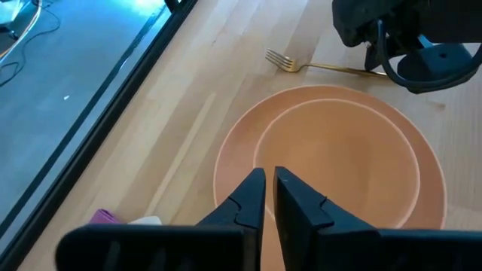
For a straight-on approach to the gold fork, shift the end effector 6.1 centimeters right and 3.4 centimeters up.
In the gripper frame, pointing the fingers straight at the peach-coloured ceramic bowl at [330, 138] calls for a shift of 9.6 centimeters right and 4.7 centimeters down.
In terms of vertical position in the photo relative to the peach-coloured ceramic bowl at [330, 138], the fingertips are further down.
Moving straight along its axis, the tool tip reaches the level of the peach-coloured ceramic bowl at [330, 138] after 18.5 centimeters.
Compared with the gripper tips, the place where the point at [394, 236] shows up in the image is lower.
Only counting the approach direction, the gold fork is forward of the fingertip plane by 31.9 centimeters.
